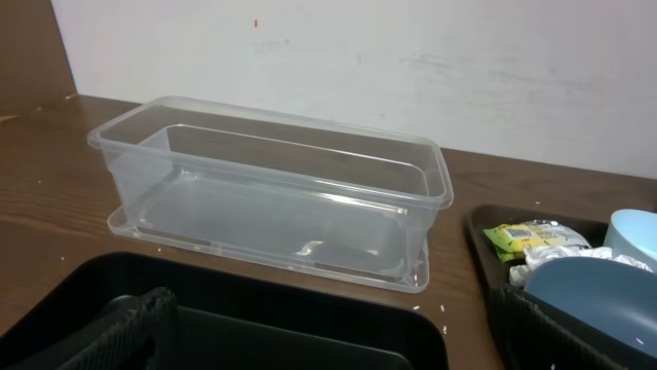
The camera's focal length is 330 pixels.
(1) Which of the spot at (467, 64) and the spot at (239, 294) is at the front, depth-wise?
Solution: spot at (239, 294)
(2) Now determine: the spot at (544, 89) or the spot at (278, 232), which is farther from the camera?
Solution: spot at (544, 89)
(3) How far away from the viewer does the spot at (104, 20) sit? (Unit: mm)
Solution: 561
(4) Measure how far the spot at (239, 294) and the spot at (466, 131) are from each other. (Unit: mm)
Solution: 491
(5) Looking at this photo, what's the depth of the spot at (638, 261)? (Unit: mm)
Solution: 325
